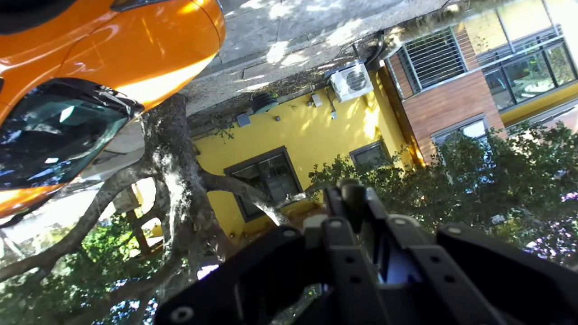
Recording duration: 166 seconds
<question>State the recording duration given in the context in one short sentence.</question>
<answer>The recording duration is 166 seconds.</answer>
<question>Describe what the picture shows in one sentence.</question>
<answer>A sideways outdoor view shows an orange car by a tree trunk, with a yellow building and leafy branches behind and a dark gripper at the edge.</answer>
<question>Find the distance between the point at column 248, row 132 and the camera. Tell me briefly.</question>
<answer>Close to 22.3 ft.</answer>
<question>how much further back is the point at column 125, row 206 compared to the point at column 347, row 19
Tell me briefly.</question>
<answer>It's 2.8 ft farther away.</answer>
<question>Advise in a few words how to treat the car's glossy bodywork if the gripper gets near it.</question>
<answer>Keep clear to avoid scratching it.</answer>
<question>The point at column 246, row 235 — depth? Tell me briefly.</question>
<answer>Estimated at 21.4 ft.</answer>
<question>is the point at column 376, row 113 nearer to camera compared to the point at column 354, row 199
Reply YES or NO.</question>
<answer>NO</answer>
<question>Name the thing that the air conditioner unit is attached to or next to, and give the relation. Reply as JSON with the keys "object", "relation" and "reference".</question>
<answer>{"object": "air conditioner unit", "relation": "next to", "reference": "yellow wall"}</answer>
